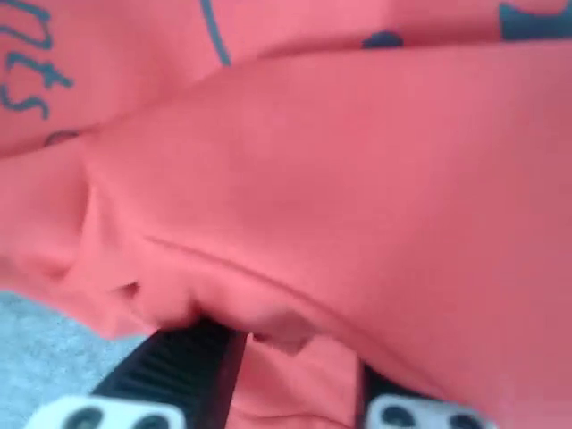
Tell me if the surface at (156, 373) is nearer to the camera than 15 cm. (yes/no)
yes
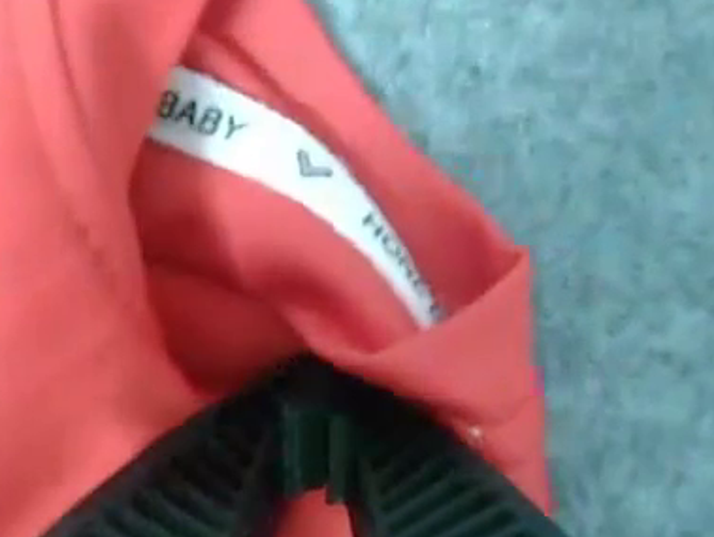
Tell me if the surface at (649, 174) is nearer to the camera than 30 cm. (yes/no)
yes
